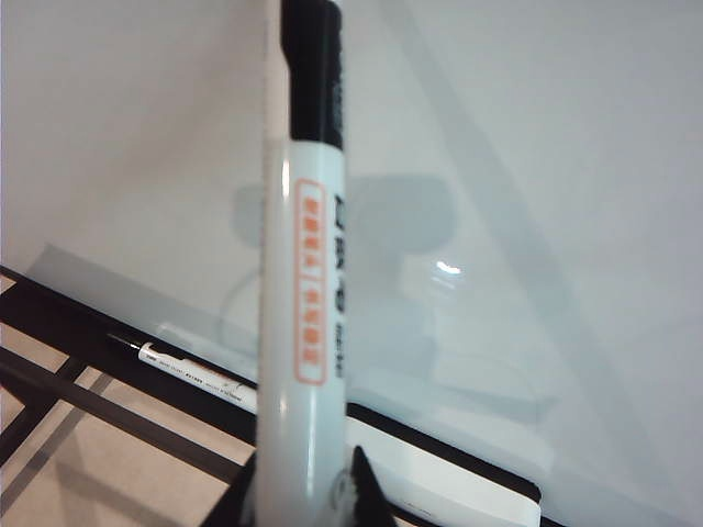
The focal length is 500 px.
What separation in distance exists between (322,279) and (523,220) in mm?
87

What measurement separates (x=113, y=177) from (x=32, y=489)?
999mm

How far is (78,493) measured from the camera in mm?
953

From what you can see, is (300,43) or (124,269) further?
(124,269)

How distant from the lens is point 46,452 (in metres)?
0.999

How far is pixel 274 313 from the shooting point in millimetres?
85

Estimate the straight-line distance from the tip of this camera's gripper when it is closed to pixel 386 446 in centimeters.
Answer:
21.1

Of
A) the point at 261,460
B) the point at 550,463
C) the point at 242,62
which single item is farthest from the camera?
the point at 550,463

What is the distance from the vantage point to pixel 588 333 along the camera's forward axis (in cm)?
17.6

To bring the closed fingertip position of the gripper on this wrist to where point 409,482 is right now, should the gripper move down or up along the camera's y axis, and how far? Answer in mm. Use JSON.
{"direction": "down", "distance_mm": 92}

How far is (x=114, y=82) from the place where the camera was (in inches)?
7.32

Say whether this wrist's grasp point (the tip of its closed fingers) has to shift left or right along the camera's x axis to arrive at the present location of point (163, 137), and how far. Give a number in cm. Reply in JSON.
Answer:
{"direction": "left", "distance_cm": 6.8}

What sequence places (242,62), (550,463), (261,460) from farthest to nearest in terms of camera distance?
1. (550,463)
2. (242,62)
3. (261,460)

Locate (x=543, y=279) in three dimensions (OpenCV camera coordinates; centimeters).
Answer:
(6.2, 0.6, 16.6)

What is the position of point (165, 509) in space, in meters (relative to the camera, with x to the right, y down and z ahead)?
(-0.361, 0.465, 0.940)

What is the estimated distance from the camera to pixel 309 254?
0.288 ft

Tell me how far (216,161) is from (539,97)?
0.403ft

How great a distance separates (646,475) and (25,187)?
356 millimetres

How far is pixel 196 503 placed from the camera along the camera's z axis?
95.1 cm

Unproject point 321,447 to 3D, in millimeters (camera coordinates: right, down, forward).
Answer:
(-6, 31, 83)

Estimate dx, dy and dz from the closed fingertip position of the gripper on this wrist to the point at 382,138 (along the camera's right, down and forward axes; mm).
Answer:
(17, -75, 56)

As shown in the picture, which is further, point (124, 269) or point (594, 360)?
point (124, 269)

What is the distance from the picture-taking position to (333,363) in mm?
87

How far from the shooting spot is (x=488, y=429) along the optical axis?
26.2 centimetres

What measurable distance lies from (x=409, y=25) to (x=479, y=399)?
178 millimetres

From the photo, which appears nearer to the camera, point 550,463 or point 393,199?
point 393,199

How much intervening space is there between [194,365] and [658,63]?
0.347 m
